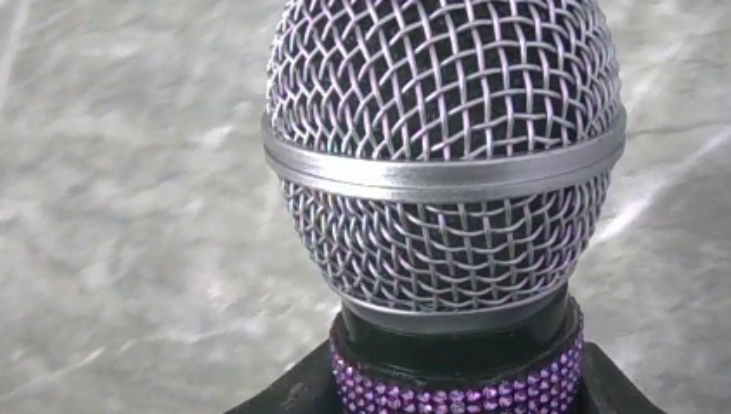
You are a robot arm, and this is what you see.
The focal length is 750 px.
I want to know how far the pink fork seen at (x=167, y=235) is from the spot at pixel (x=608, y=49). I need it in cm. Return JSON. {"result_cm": null}
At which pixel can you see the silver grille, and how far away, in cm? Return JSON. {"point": [446, 111], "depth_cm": 8.9}
